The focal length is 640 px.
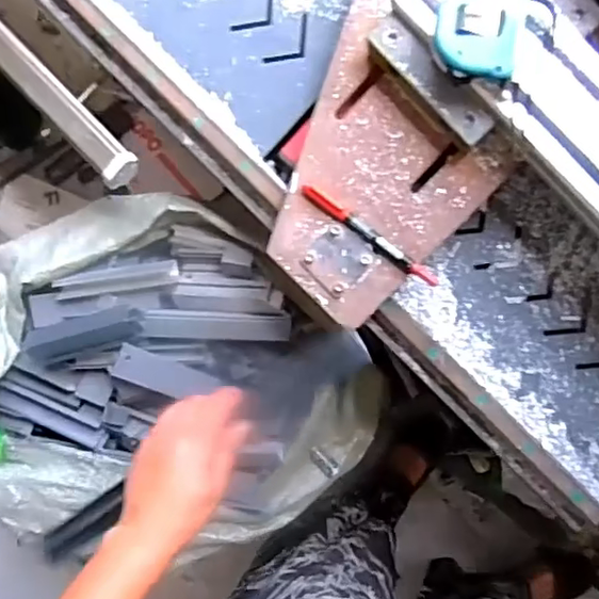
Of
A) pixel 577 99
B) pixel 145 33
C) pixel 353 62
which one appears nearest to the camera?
pixel 577 99

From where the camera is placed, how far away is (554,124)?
50.7 centimetres

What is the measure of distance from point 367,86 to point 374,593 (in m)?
0.501

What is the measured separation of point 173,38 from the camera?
2.104 ft

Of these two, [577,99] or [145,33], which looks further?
[145,33]

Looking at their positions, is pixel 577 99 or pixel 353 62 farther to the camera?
pixel 353 62

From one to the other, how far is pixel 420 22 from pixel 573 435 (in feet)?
1.235

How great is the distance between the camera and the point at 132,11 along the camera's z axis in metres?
0.648

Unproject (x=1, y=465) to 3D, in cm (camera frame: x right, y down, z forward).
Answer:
(-34.1, 19.6, 73.7)

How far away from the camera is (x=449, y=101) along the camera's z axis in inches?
20.83

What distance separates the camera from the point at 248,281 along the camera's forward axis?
2.291 feet

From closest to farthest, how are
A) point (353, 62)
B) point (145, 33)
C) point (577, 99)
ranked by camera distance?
point (577, 99) → point (353, 62) → point (145, 33)

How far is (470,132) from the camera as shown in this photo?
52.2 centimetres

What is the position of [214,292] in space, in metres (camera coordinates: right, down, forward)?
(-0.088, -0.002, 0.700)

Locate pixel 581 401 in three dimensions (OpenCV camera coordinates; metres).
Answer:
(0.261, 0.097, 0.572)

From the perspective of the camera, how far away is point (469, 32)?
0.484 m

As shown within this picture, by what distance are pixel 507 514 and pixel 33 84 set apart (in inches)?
43.66

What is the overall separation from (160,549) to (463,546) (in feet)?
3.298

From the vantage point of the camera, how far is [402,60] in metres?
0.530

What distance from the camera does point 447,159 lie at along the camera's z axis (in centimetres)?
55.3

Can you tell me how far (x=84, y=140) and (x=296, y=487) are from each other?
0.432 meters

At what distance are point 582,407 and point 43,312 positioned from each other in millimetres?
568
